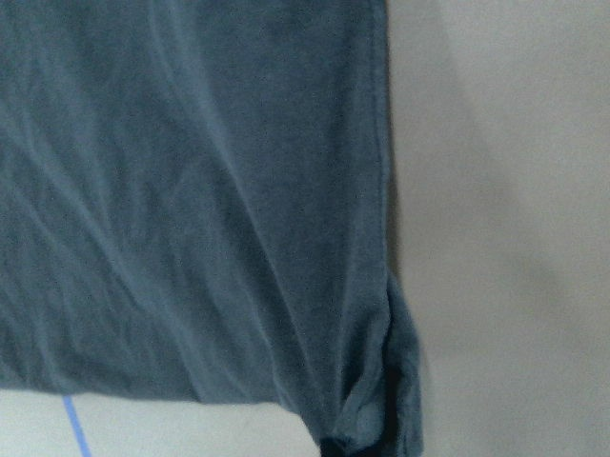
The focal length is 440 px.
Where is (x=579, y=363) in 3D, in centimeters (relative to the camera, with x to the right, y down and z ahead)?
(9.8, 4.9, 15.7)

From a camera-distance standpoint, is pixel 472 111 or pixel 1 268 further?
pixel 1 268

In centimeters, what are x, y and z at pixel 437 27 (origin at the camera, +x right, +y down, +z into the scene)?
(4.4, -6.7, 14.8)

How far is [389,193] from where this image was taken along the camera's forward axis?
0.551 feet

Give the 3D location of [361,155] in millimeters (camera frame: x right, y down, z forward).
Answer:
(21, -27, 166)

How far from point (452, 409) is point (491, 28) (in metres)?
0.14

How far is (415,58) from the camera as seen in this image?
0.502 ft

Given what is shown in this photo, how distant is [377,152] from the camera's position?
0.537 ft

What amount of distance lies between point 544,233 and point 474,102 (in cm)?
5.1

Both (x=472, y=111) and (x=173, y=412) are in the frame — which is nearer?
(x=472, y=111)

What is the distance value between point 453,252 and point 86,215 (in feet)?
0.63

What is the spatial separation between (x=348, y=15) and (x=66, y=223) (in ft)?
0.63

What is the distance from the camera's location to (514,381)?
0.543ft

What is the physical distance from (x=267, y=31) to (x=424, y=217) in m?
0.09

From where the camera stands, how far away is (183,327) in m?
0.23

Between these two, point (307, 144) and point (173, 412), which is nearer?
point (307, 144)

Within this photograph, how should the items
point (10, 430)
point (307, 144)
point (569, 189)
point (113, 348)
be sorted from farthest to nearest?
point (10, 430) → point (113, 348) → point (307, 144) → point (569, 189)

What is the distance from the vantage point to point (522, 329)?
0.527 feet

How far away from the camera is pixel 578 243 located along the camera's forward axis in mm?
147

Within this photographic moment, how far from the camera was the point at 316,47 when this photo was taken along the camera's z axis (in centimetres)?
16.4

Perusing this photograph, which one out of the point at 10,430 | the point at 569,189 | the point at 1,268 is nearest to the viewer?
the point at 569,189

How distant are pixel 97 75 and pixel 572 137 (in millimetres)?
208

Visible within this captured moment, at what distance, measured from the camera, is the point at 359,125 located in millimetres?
165
